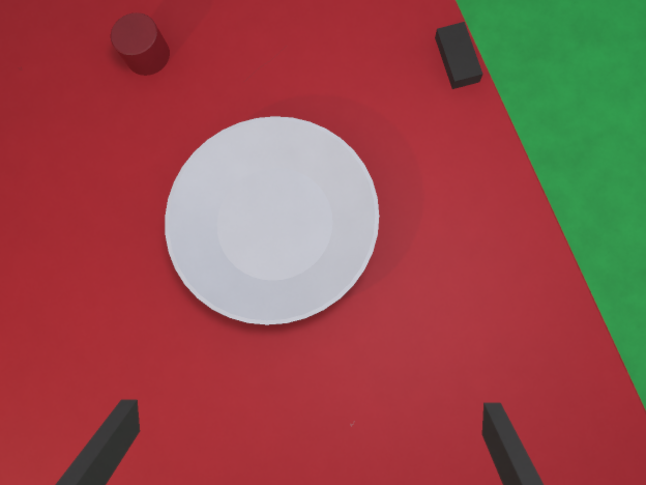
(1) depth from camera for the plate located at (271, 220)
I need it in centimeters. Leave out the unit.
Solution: 45.6
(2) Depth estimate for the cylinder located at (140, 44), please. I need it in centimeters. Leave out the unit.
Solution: 46.6
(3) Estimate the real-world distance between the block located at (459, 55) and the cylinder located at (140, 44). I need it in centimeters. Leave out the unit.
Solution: 25.3
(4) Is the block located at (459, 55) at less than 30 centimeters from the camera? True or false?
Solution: false
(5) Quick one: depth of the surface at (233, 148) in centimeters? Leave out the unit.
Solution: 46.0
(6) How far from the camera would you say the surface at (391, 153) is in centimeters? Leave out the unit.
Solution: 46.7
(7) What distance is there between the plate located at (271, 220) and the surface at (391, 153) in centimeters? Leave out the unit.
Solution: 10.9
